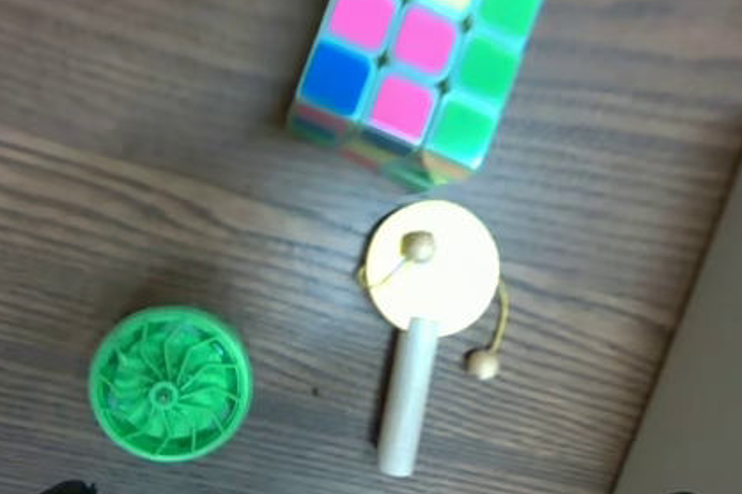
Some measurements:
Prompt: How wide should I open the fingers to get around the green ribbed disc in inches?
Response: 2.0 inches.

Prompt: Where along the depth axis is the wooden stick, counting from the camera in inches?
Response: 8.3 inches.

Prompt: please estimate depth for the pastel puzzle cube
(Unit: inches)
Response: 6.2 inches.

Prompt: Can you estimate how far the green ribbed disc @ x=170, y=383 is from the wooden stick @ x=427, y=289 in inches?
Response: 3.7 inches.

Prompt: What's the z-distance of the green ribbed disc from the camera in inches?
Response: 6.9 inches.

